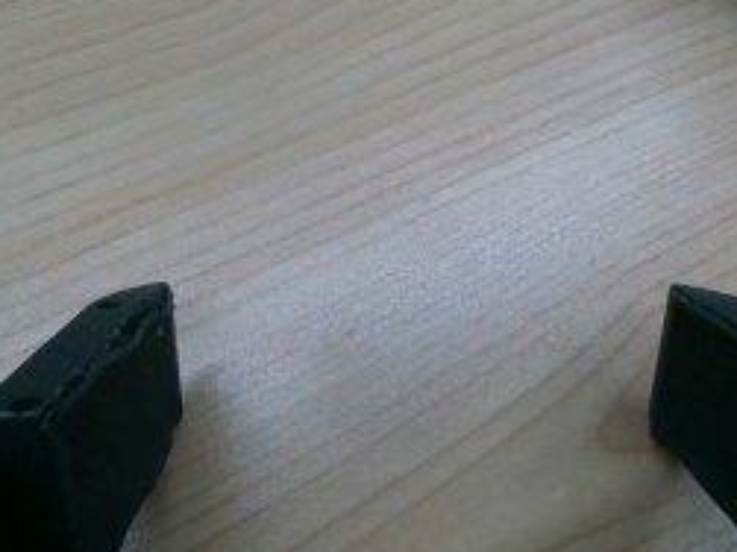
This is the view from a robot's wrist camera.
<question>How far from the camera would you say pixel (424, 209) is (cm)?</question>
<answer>About 12 cm</answer>
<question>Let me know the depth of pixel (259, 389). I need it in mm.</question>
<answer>About 105 mm</answer>
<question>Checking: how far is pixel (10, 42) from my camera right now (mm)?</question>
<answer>About 144 mm</answer>
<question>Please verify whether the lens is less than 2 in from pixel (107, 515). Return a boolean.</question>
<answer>False</answer>
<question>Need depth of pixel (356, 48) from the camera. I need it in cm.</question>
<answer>About 14 cm</answer>
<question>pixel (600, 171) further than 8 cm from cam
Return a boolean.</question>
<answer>True</answer>
